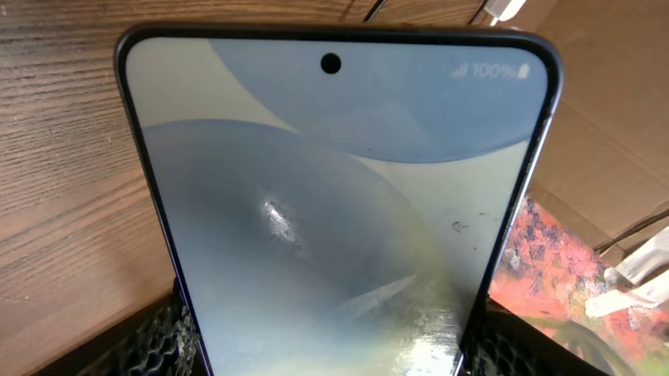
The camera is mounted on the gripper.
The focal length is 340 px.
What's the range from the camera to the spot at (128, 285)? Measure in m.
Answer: 0.281 m
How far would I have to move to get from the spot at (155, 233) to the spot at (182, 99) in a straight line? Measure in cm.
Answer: 23.1 cm
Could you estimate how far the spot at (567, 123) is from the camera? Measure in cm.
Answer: 73.4 cm
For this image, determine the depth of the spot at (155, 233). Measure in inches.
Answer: 10.0 in
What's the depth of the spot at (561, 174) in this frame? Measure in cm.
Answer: 78.1 cm
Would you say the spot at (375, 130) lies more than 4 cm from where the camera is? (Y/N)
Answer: Y
